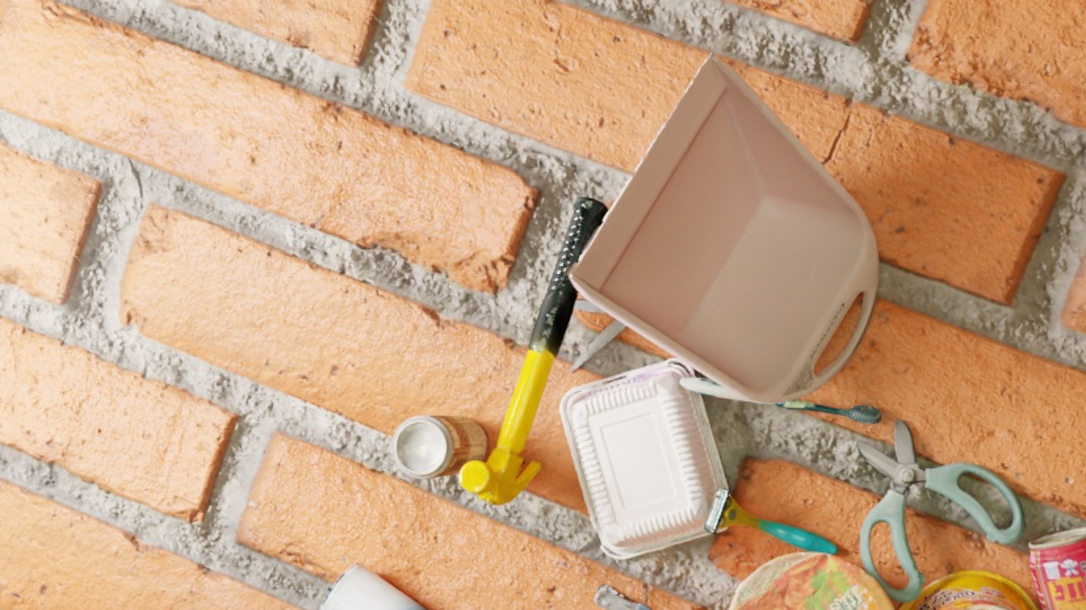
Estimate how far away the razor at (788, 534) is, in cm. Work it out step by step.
Opposite edges: (715, 494), (836, 552)
Physical span parallel to the image plane ≈ 12.6 cm
Span in pixels = √((836 − 715)² + (552 − 494)²) = 134 px
Focal length ≈ 1200 px
Distance from the camera = focal length × physical span ÷ span in pixels = 1200 × 12.6 ÷ 134 = 112.8 cm
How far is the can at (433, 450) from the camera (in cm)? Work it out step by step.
Opposite edges: (391, 446), (487, 446)
Physical span parallel to the image plane ≈ 9.1 cm
Span in pixels = 487 − 391 = 96 px
Distance from the camera = focal length × physical span ÷ span in pixels = 1200 × 9.1 ÷ 96 = 113.8 cm
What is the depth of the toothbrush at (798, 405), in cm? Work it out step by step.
Opposite edges: (681, 383), (882, 417)
Physical span parallel to the image plane ≈ 18.9 cm
Span in pixels = √((882 − 681)² + (417 − 383)²) = 204 px
Distance from the camera = focal length × physical span ÷ span in pixels = 1200 × 18.9 ÷ 204 = 111.2 cm
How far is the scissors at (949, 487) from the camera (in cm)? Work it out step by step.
Opposite edges: (862, 566), (1006, 483)
Physical span parallel to the image plane ≈ 15.1 cm
Span in pixels = √((1006 − 862)² + (566 − 483)²) = 166 px
Distance from the camera = focal length × physical span ÷ span in pixels = 1200 × 15.1 ÷ 166 = 109.2 cm
